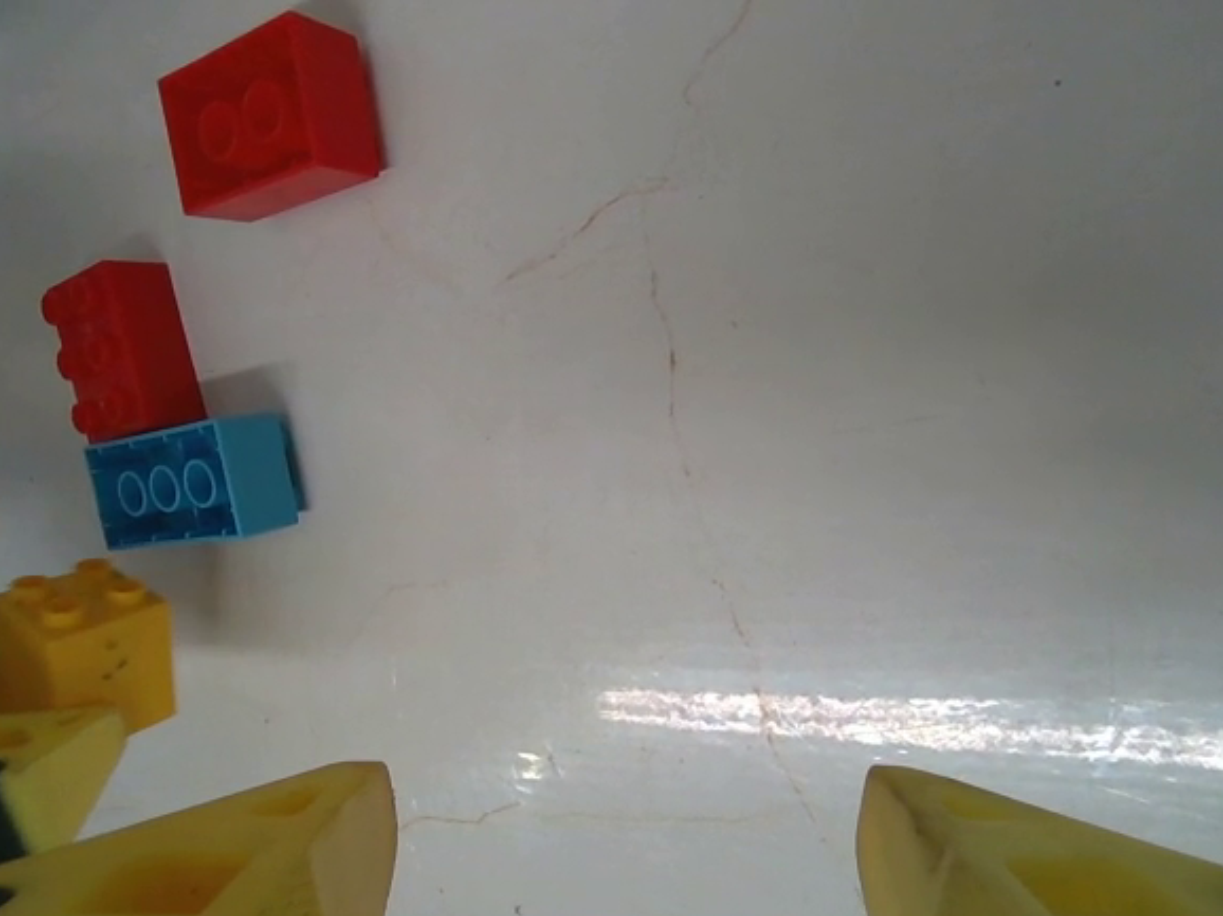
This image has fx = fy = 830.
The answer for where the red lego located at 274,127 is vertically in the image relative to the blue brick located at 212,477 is up.
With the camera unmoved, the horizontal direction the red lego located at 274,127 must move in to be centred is right.
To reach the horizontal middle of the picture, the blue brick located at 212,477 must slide right.
